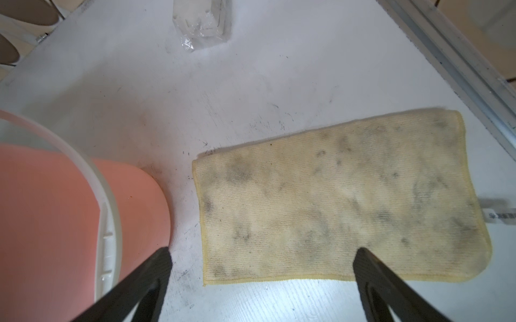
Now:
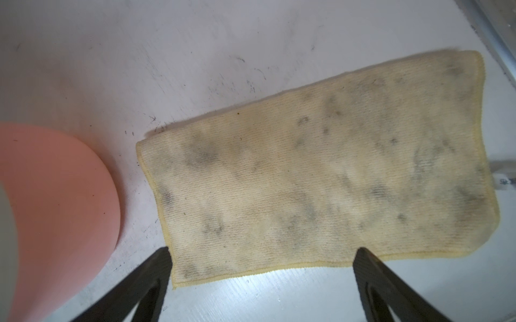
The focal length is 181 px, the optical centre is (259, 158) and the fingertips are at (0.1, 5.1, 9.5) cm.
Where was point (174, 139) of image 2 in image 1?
[221, 160]
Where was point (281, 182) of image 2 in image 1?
[301, 201]
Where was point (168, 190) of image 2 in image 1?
[210, 200]
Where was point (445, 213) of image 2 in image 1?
[444, 240]
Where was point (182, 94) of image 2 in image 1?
[229, 127]
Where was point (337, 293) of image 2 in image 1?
[348, 309]
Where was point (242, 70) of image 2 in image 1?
[276, 113]
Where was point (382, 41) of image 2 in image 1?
[383, 99]
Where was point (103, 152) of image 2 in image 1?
[164, 166]
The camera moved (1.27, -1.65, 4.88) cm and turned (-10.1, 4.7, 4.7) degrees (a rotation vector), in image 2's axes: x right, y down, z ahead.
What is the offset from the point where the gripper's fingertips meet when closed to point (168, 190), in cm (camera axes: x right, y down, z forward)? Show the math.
Same point in image 1: (210, 200)
Lens distortion: small
Without the rotation = (210, 200) rotated by (10.1, -4.7, -4.7) degrees = (198, 172)
Disparity in x = 198 - 168 = 30 px
Pixels from centre = 198 - 259 = -61 px
Depth = (focal length * move right - pixels from centre * move ahead) / disparity = (181 * 1.27 - (-61) * 4.88) / 30 = (229.87 - (-297.68)) / 30 = 527.55 / 30 = 17.6 cm
Right of the camera ≈ -8.9 cm
Down from the camera ≈ 2.9 cm
From the fingertips = (right, down, depth) - fingertips = (-8.9, 2.9, 17.6) - (0.1, 5.1, 9.5) = (-9.0, -2.2, 8.1) cm
Would closing now pinch that exact spot? no
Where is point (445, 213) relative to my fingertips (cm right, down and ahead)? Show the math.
Same point in image 1: (444, 240)
Lens distortion: small
Without the rotation = (444, 240) rotated by (10.1, -4.7, -4.7) degrees = (412, 187)
Disparity in x = 412 - 445 = -33 px
Pixels from centre = 412 - 259 = 153 px
Depth = (focal length * move right - pixels from centre * move ahead) / disparity = (181 * 1.27 - 153 * 4.88) / (-33) = (229.87 - 746.64) / (-33) = -516.77 / (-33) = 15.7 cm
Right of the camera ≈ 16.2 cm
Down from the camera ≈ 4.4 cm
From the fingertips = (right, down, depth) - fingertips = (16.2, 4.4, 15.7) - (0.1, 5.1, 9.5) = (16.1, -0.7, 6.2) cm
Would closing now pinch that exact spot? no
